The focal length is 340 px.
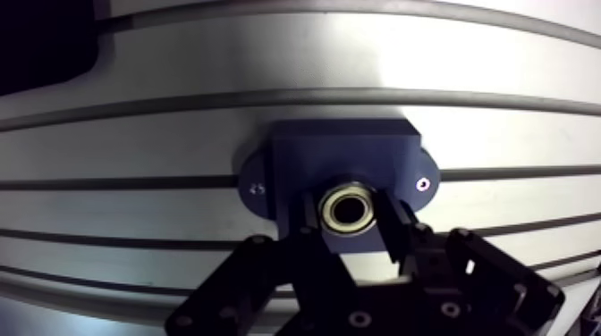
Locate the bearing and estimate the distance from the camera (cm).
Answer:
(351, 207), 17.8 cm

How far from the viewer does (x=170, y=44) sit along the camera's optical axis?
16.6 cm

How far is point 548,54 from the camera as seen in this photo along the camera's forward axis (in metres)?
0.159

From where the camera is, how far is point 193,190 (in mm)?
208

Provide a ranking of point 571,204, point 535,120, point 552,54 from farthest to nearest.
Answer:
1. point 571,204
2. point 535,120
3. point 552,54

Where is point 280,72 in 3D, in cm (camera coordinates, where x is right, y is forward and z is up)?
(-0.4, 17.3, 5.1)

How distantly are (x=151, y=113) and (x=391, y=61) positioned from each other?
0.449 feet

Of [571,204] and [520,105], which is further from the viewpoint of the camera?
[571,204]

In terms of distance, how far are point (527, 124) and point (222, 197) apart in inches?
8.00

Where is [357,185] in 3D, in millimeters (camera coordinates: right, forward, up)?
(35, 172, -7)

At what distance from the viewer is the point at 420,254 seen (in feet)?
0.361

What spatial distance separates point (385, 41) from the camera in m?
0.164

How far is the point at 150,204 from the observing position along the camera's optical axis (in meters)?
0.213

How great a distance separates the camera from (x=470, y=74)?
17.0cm

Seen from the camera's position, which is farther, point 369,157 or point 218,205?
point 218,205

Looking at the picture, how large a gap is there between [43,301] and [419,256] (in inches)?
13.49

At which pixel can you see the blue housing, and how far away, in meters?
(344, 152), 0.169 meters

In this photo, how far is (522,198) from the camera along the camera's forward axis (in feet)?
0.683

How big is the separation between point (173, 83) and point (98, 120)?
5.6 cm
